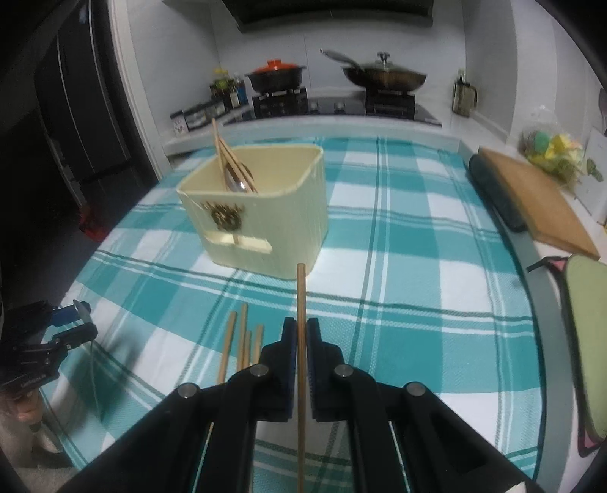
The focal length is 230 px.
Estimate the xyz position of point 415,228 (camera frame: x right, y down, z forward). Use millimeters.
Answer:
(175, -52, 321)

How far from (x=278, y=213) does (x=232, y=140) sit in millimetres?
602

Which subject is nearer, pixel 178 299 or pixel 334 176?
pixel 178 299

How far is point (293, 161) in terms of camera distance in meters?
0.293

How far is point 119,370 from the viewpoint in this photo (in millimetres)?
216

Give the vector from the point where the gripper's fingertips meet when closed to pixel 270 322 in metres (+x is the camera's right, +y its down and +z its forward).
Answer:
(-0.034, 0.030, 0.125)

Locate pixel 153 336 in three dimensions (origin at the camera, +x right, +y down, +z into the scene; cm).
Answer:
(-19.2, 9.8, 25.1)

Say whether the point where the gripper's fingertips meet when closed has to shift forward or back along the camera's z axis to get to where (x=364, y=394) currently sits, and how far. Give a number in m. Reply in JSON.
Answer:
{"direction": "back", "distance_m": 0.068}

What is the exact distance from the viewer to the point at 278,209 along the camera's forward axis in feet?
0.689

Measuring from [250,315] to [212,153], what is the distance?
62.0cm

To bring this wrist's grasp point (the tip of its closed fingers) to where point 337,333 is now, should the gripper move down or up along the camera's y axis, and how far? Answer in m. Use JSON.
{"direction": "down", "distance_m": 0.038}

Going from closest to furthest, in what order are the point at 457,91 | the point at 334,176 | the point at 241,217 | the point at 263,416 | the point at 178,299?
the point at 263,416 → the point at 241,217 → the point at 178,299 → the point at 334,176 → the point at 457,91

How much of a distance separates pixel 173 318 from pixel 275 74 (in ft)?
2.819

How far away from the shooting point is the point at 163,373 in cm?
21.6

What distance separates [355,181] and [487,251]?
277mm

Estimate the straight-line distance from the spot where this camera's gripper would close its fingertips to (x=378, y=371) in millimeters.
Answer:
125

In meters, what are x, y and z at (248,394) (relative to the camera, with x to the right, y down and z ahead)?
(-0.015, 0.040, 0.061)

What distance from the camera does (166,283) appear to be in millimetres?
312

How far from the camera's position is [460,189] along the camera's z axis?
0.389 meters

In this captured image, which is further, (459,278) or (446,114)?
(446,114)

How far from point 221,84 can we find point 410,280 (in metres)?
1.195

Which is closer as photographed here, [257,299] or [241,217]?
[241,217]

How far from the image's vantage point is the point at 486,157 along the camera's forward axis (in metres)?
0.338

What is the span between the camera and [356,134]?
55.8 centimetres

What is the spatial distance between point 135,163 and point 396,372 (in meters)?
1.080

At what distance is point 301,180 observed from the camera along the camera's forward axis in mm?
210

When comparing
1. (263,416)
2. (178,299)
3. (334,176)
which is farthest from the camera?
(334,176)
